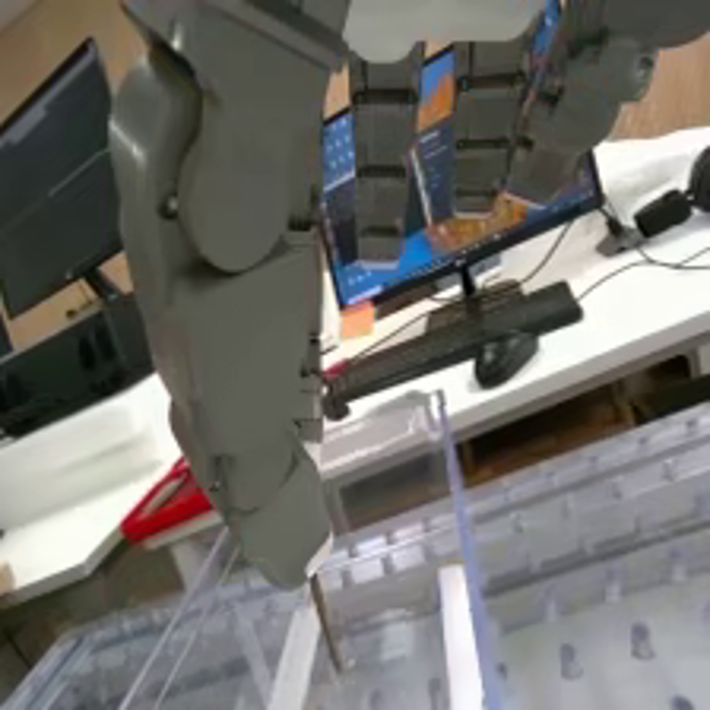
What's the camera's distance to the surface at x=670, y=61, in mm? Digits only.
2101
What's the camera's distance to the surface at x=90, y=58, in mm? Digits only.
919
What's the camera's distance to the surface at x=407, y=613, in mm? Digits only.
212
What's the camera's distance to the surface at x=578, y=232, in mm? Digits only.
1088
